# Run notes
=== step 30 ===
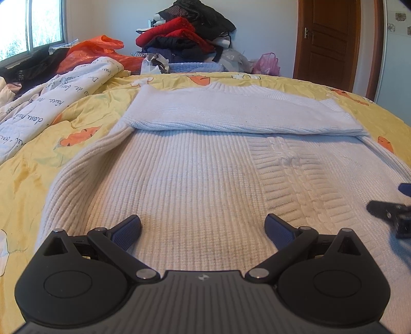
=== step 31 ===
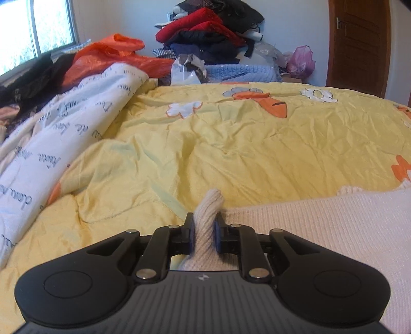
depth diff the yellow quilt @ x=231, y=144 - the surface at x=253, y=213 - 3.9 inches
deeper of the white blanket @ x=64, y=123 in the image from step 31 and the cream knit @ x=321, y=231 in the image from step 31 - The white blanket
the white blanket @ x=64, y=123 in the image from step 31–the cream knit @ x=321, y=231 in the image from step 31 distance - 14.2 inches
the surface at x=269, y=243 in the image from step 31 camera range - 3.5 inches
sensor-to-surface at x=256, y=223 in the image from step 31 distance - 5.7 inches
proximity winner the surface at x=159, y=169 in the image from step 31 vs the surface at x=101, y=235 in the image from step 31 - The surface at x=101, y=235 in the image from step 31
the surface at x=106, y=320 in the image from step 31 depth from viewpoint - 1.4 inches
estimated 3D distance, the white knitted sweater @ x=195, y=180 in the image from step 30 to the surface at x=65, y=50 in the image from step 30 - 40.9 inches
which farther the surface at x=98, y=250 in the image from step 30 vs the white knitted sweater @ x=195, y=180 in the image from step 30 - The white knitted sweater @ x=195, y=180 in the image from step 30
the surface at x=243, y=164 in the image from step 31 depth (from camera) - 8.6 inches
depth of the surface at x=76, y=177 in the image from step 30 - 5.5 inches
